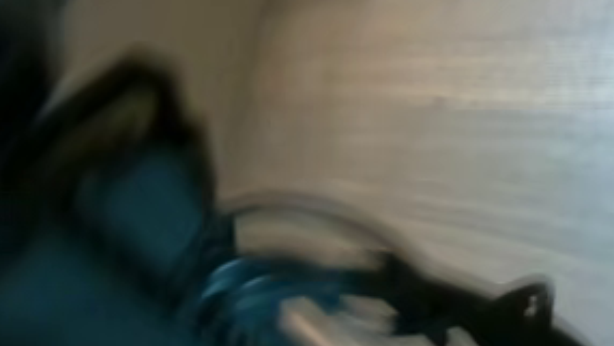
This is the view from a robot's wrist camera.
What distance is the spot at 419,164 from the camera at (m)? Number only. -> 0.533
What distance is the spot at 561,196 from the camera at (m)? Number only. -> 0.393
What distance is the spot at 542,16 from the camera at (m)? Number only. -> 0.440
